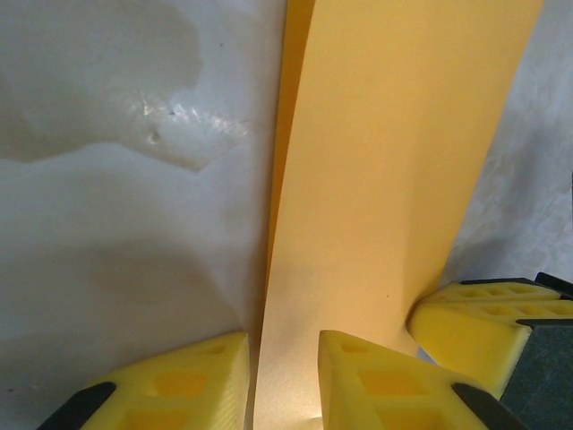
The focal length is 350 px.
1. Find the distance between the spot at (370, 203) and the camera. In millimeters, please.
99 mm
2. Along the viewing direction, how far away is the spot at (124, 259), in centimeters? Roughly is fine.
6 cm
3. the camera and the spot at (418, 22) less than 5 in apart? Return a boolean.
True
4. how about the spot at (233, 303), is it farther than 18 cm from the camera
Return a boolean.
False
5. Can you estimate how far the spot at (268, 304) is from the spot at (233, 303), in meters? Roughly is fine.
0.01 m
